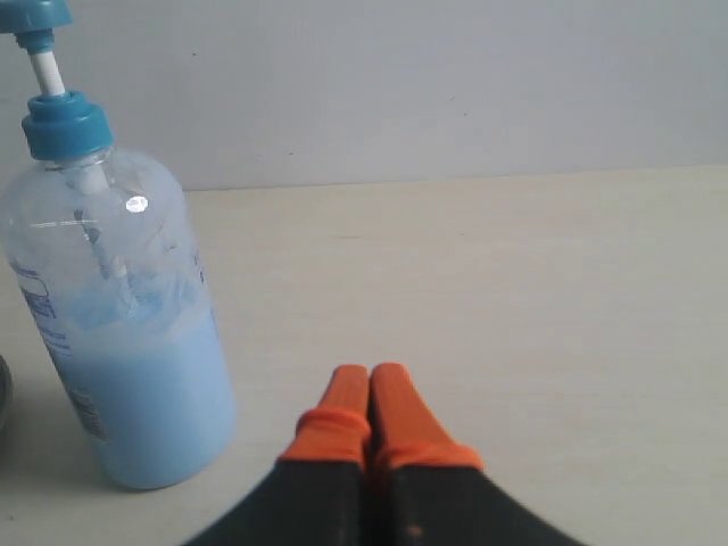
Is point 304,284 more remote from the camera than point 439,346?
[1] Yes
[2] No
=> [1]
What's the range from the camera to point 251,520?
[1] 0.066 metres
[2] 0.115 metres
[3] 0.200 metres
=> [1]
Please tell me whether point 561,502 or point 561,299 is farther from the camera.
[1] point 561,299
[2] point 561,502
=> [1]
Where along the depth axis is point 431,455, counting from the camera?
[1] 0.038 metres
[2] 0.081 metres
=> [2]
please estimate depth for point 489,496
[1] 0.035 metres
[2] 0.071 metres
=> [2]
